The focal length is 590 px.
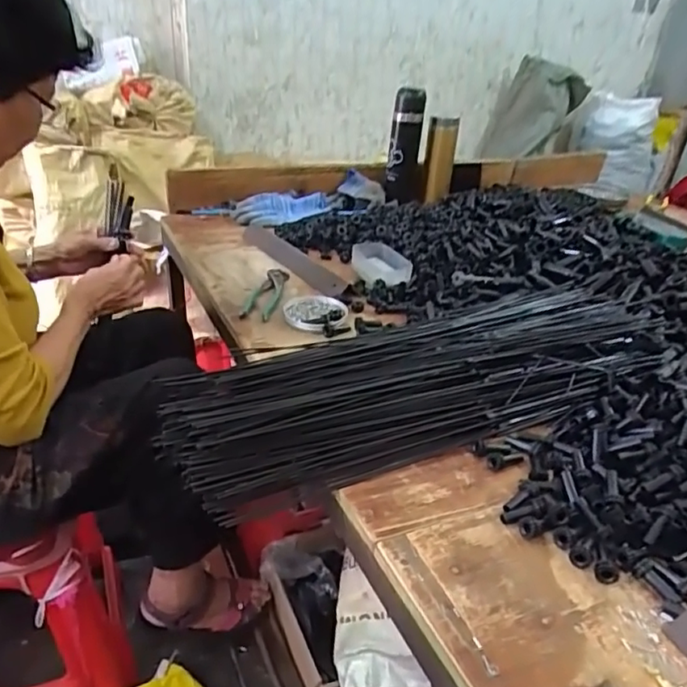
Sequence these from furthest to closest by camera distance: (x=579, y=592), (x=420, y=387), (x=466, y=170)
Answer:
(x=466, y=170) > (x=420, y=387) > (x=579, y=592)

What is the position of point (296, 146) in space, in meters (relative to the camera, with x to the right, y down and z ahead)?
(-0.202, -0.826, 2.566)

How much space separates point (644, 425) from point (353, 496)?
292mm

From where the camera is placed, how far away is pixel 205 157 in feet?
7.068

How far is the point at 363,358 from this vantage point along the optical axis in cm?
64.2

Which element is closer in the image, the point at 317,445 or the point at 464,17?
the point at 317,445

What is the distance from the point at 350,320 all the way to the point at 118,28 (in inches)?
90.20

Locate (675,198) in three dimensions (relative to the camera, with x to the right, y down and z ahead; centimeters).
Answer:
(78.0, -33.7, 148.2)

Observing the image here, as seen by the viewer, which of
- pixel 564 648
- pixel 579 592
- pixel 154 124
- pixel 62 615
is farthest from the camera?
pixel 154 124

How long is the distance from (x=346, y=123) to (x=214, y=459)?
7.647 ft

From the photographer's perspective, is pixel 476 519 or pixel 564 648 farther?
pixel 476 519

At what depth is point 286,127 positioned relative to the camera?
247.6cm

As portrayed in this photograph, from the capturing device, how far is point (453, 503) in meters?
0.543

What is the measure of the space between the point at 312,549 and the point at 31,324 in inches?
25.94

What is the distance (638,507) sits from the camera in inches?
20.47

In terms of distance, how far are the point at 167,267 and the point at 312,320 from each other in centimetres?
54.9

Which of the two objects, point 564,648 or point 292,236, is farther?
point 292,236

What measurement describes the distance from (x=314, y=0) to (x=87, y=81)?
3.039 ft

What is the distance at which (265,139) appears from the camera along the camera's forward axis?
2531 mm

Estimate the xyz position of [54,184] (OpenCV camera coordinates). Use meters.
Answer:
(-0.912, -0.500, 1.863)

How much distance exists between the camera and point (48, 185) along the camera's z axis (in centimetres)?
187.9

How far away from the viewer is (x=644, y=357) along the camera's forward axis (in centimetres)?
70.8

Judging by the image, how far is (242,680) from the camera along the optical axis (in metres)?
1.092
